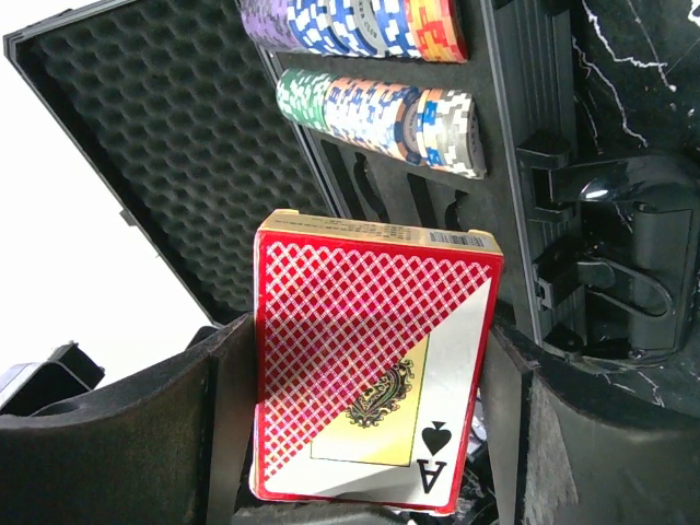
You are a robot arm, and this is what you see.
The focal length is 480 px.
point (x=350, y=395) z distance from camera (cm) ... 13.8
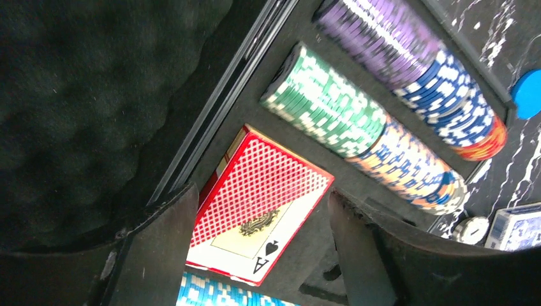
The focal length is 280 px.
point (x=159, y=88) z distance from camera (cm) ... 13.3
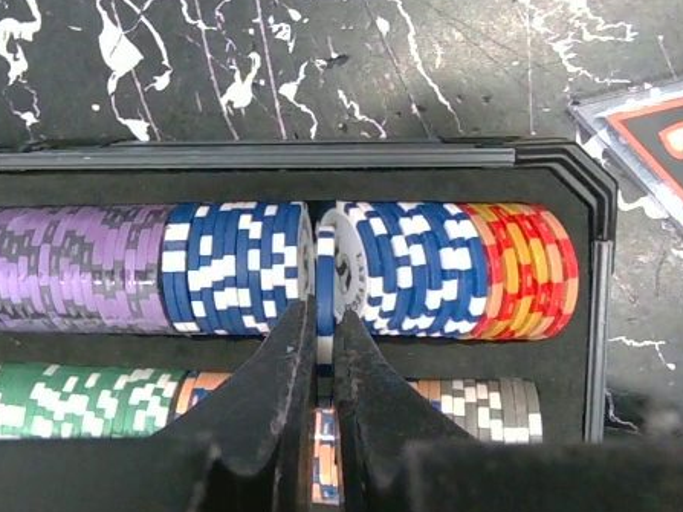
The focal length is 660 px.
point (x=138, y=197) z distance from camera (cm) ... 19.5
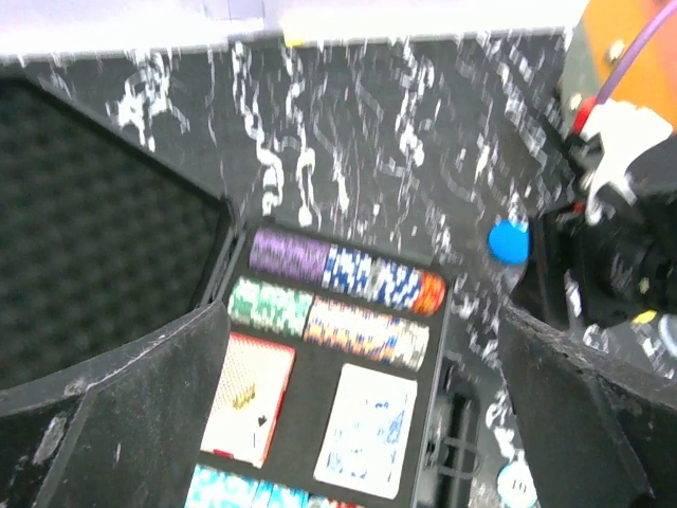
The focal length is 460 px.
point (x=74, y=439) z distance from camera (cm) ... 7.6
